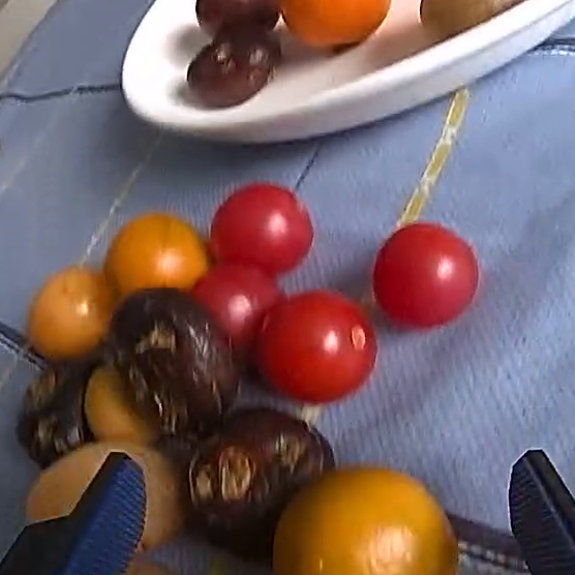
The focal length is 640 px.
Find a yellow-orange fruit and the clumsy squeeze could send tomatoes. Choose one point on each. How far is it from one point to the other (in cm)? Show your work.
Yellow-orange fruit: pixel (365, 549), depth ~ 11.2 cm
Clumsy squeeze could send tomatoes: pixel (314, 346), depth ~ 15.5 cm
Difference in the image plane ~ 3.7 cm
Depth difference = 15.5 - 11.2 = 4.3 cm
Straight-line distance = sqrt(difference in the image plane**2 + depth difference**2) = sqrt(3.7**2 + 4.3**2) = 5.7 cm
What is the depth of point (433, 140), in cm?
20.6
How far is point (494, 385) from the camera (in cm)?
15.1
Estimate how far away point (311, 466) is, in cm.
14.6
